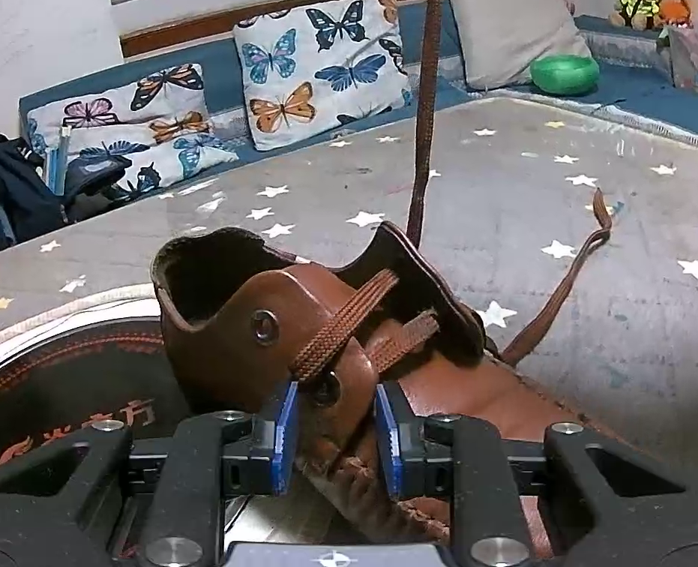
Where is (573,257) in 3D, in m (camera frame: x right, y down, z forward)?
(0.150, -0.016, 0.351)

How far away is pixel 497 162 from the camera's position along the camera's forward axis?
51.2cm

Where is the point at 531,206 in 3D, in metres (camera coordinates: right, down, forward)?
(0.145, -0.060, 0.423)

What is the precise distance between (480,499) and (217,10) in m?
2.600

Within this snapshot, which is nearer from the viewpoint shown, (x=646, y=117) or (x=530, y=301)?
(x=530, y=301)

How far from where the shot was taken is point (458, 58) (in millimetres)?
2069

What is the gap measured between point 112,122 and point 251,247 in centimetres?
156.8

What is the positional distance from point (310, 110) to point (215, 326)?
1.670 m

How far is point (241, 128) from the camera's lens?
1.861 meters

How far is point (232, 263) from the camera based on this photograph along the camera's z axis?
0.908 feet

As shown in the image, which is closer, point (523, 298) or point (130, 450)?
point (130, 450)

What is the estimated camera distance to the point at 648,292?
30.3cm

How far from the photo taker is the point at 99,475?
7.9cm

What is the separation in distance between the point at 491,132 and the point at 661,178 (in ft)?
0.704

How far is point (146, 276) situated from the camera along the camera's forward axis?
416 mm

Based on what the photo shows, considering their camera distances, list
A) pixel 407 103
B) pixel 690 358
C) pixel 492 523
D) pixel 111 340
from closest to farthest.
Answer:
pixel 492 523 → pixel 690 358 → pixel 111 340 → pixel 407 103

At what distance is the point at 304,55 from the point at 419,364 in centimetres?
177.0

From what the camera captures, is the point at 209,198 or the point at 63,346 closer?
the point at 63,346

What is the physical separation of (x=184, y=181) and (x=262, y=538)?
150.1cm

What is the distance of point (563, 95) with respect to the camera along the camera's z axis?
5.917 feet

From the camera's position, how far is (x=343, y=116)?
1.783 metres

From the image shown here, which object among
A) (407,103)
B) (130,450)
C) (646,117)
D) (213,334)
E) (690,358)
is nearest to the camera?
(130,450)

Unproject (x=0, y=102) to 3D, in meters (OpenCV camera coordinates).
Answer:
(-1.244, -0.634, 1.629)
